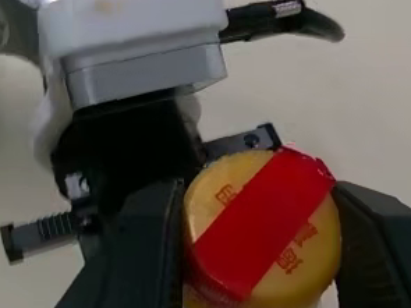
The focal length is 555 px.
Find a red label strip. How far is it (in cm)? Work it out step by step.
Location: (261, 218)
Edges: (232, 197), (289, 242)
Size in pixels = √((289 - 232)² + (242 - 197)²) = 73 px
True size ≈ 1.1 cm
Depth = focal length × true size / size in pixels = 555 × 1.1 / 73 = 8.4 cm
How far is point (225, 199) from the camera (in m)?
0.087
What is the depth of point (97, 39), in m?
0.139
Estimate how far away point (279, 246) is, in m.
0.083
